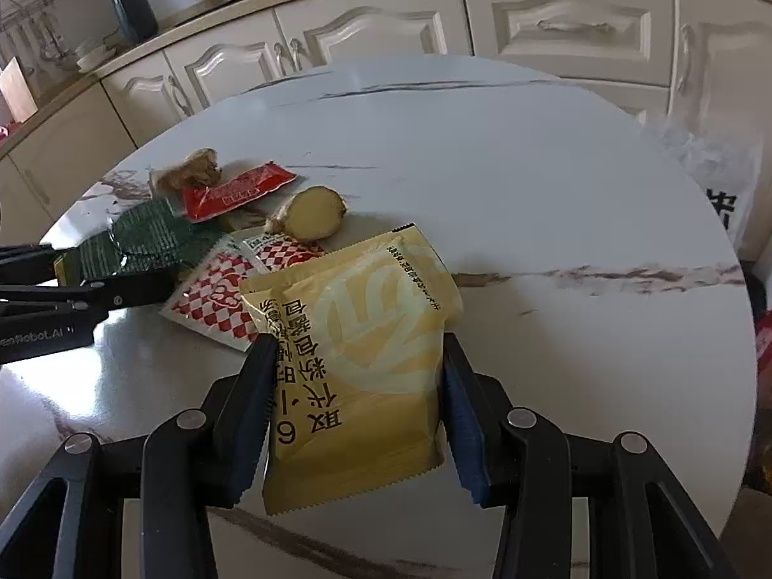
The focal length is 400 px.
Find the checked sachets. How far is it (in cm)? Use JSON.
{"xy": [216, 299], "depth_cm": 20.0}
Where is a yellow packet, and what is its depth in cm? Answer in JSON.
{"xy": [356, 344], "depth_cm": 11.0}
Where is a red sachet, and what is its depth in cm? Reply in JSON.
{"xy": [235, 191], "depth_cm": 26.2}
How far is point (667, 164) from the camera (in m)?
0.185
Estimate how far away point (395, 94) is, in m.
0.336
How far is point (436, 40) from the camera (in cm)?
73.0
